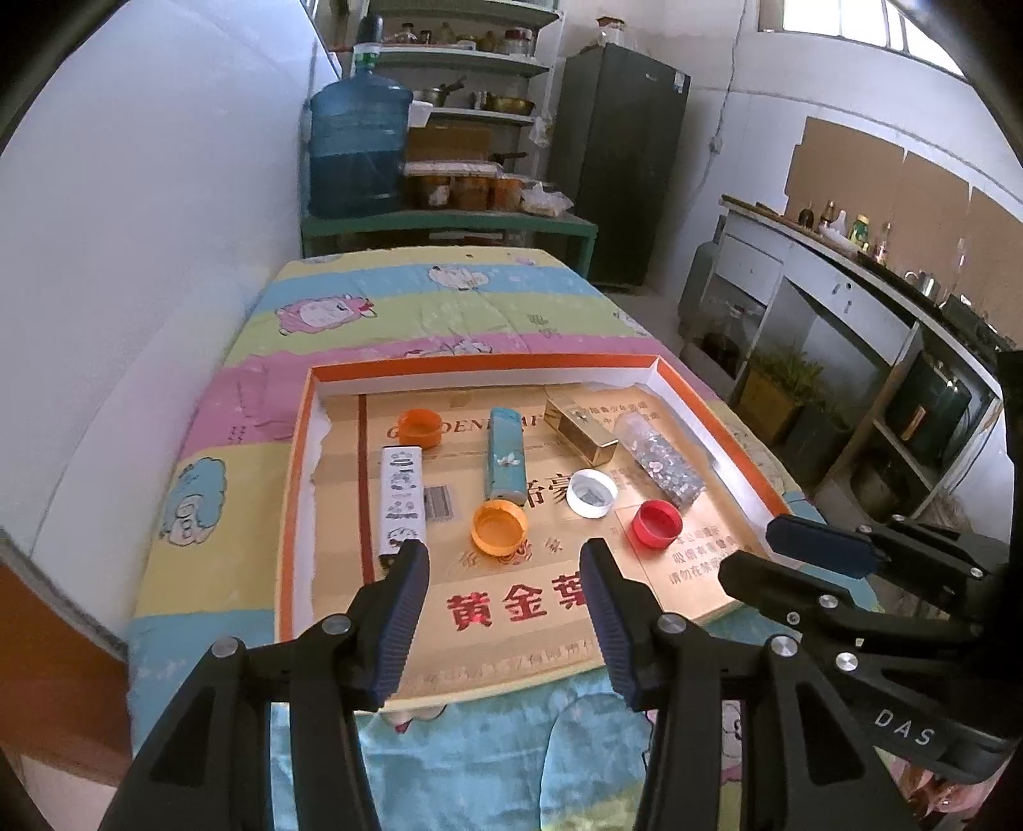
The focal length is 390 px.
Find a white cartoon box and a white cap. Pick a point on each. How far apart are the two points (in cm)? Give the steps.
White cartoon box: pixel (403, 496), depth: about 20.8 cm
White cap: pixel (593, 491), depth: about 23.2 cm
Offset in the image plane: about 10.8 cm
Depth offset = 23.2 - 20.8 = 2.4 cm
Total distance = sqrt(offset in the image plane^2 + depth offset^2) = sqrt(10.8^2 + 2.4^2) = 11.1 cm
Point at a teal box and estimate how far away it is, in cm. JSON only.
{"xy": [506, 454], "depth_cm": 24.2}
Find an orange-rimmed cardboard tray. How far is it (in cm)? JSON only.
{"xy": [295, 448], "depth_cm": 19.9}
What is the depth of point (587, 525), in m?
0.226
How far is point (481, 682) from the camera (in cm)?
15.2
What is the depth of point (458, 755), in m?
0.126
